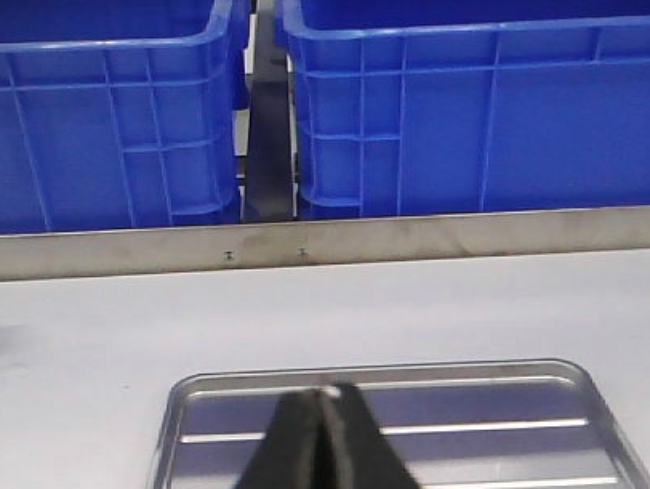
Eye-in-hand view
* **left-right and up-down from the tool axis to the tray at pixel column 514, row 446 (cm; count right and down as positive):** 10.1, 17.2
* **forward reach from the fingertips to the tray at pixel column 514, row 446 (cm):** 24.1
